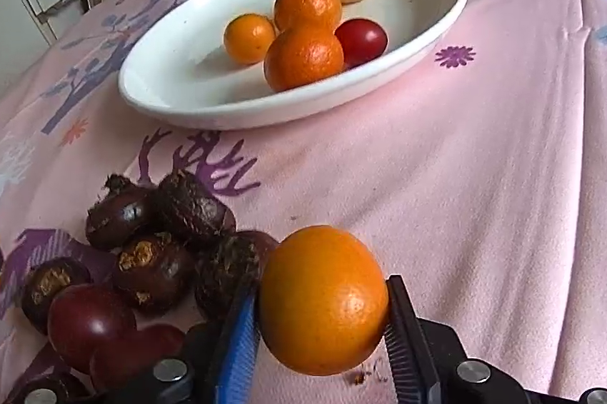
(1) Should the photographer's focus distance for the red fruit seen at column 88, row 314 be set nearer or farther compared with that for the orange fruit seen at column 322, row 304?
Solution: Farther
(2) Leave the leftmost of the two items and take the other. Which one gets taken, the orange fruit seen at column 322, row 304 or the red fruit seen at column 88, row 314?
Solution: The orange fruit
(3) If you traced a finger across the picture starting from its right side, would it hit the red fruit seen at column 88, row 314 after the orange fruit seen at column 322, row 304?
Solution: Yes
